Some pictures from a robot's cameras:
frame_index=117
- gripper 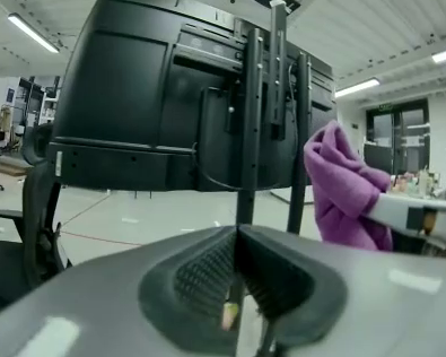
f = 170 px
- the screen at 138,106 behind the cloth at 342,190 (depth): 264 millimeters
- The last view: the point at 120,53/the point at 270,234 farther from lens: The point at 120,53
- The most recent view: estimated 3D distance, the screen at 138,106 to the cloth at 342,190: 476 millimeters
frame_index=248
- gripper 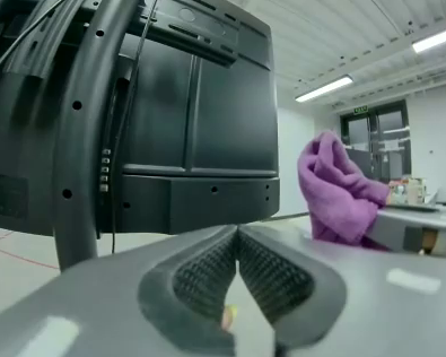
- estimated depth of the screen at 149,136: 293 millimeters
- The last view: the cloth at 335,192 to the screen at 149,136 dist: 296 millimeters
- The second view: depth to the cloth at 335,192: 138 millimeters
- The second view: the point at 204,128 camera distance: 349 millimeters
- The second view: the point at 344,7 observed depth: 989 millimeters
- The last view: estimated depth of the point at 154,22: 193 millimeters
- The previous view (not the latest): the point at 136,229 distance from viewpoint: 2104 millimeters
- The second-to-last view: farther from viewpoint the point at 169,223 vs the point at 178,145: The point at 169,223
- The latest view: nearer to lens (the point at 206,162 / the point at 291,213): The point at 206,162
